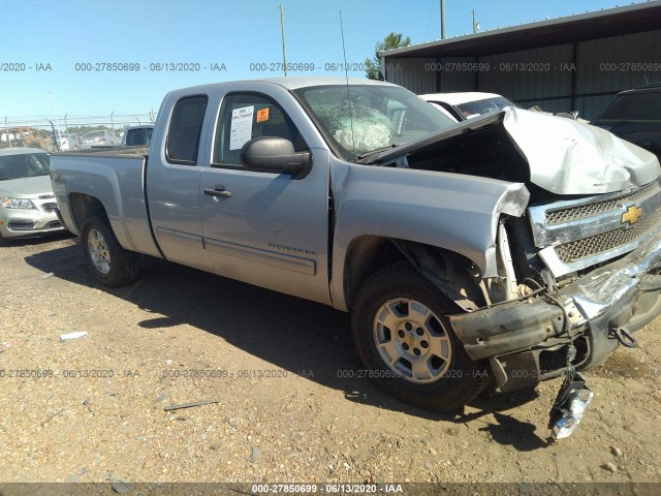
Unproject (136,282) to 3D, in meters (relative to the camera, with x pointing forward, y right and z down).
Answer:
(6.02, -2.23, 0.40)

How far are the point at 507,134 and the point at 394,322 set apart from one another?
1.23m

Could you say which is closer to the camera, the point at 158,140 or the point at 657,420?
the point at 657,420

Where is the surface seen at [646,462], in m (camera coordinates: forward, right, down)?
(2.57, 1.55, 1.05)

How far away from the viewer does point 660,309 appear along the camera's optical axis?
10.3 feet

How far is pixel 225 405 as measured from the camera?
3324 millimetres

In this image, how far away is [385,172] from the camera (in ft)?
10.1

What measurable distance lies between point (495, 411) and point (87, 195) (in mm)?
4823

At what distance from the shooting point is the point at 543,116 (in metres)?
2.97

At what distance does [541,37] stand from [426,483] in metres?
15.8

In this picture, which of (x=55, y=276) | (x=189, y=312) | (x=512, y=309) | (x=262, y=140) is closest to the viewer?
(x=512, y=309)

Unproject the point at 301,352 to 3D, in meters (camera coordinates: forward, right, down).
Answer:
(3.99, -0.22, 0.80)

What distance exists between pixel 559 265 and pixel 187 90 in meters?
3.38

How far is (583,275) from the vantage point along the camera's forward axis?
287cm

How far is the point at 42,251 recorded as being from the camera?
8320mm

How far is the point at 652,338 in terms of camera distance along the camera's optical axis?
152 inches

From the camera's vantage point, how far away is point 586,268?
9.45 feet

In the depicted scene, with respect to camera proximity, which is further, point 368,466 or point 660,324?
point 660,324

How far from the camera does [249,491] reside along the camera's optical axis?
2584mm

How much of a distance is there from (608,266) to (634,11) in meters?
11.4

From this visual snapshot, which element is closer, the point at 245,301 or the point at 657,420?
the point at 657,420

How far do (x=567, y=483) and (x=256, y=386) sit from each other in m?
1.94

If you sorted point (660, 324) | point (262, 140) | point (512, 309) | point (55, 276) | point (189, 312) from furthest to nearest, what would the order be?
point (55, 276)
point (189, 312)
point (660, 324)
point (262, 140)
point (512, 309)
